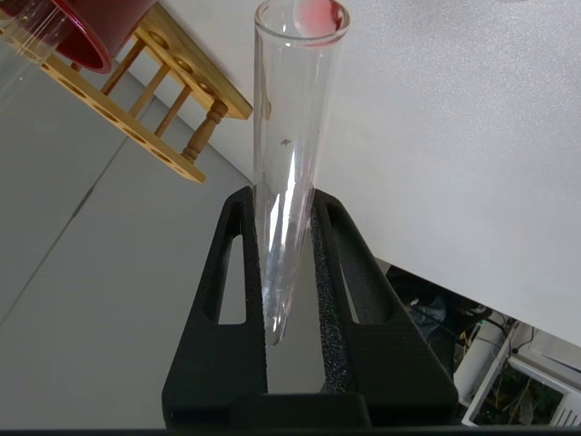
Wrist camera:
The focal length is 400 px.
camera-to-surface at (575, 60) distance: 15.5 cm
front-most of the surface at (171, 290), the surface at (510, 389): The surface at (171, 290)
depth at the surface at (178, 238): 62.5 cm
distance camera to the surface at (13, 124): 41.8 cm
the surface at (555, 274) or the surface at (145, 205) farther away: The surface at (145, 205)
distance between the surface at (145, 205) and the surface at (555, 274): 48.9 cm
